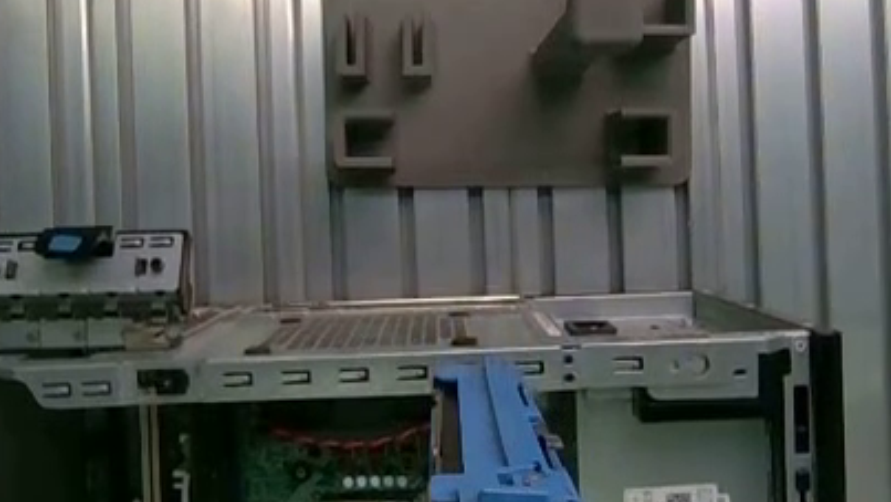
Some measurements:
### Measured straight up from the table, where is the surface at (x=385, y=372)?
About 17.3 cm.

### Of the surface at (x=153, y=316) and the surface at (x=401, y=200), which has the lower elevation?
The surface at (x=401, y=200).

